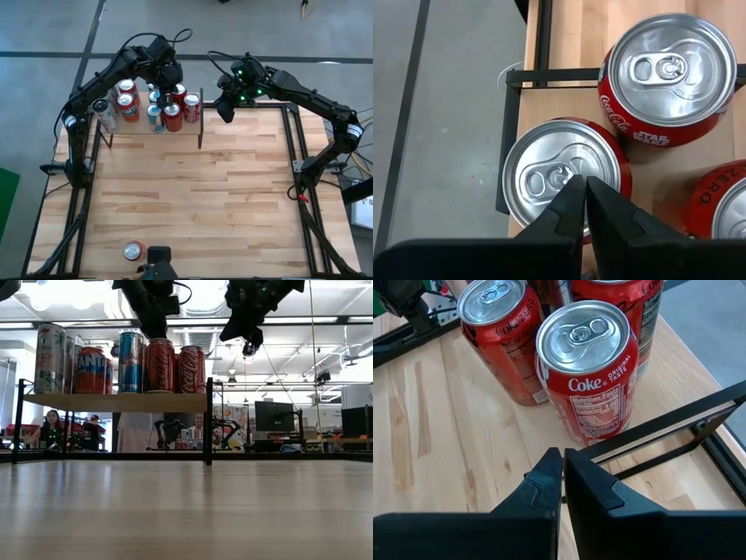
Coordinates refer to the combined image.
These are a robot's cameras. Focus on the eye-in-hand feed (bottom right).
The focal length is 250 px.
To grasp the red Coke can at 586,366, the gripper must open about fifty-eight millimetres.
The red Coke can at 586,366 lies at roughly one hundred thirty-nine millimetres from the camera.
